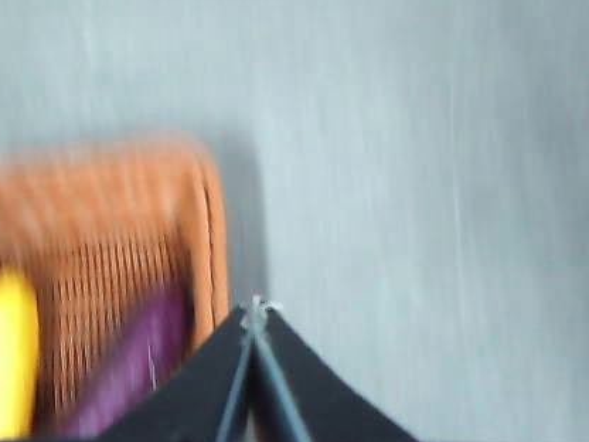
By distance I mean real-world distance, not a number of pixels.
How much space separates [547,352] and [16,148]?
0.387 m

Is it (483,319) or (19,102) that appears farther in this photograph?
(19,102)

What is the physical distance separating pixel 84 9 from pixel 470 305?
1.217 ft

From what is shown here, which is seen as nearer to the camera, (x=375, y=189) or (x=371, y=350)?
(x=371, y=350)

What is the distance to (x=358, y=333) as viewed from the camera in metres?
0.404

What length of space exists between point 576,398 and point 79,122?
37.7cm

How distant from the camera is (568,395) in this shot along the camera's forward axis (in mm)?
385

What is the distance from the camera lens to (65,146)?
0.462 metres

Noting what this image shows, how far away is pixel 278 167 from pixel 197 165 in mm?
82

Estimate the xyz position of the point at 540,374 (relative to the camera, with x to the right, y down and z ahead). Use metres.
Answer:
(0.144, 0.090, 0.390)

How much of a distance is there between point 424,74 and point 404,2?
0.065m

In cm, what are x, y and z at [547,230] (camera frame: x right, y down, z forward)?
(16.1, 0.6, 41.9)

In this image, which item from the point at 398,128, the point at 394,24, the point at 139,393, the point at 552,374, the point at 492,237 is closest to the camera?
the point at 139,393

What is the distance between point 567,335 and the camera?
0.396 metres

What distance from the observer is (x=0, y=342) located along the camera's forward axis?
36.6 cm

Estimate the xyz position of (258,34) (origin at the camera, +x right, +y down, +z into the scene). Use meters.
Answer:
(-0.028, -0.144, 0.486)

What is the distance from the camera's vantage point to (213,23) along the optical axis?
49.1 centimetres

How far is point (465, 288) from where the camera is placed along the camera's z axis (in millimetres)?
410

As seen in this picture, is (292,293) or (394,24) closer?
(292,293)

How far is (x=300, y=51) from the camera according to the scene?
477mm

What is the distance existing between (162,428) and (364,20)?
17.53 inches

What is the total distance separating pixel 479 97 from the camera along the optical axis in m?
0.455

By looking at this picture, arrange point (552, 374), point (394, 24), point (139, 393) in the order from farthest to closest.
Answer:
point (394, 24) → point (552, 374) → point (139, 393)
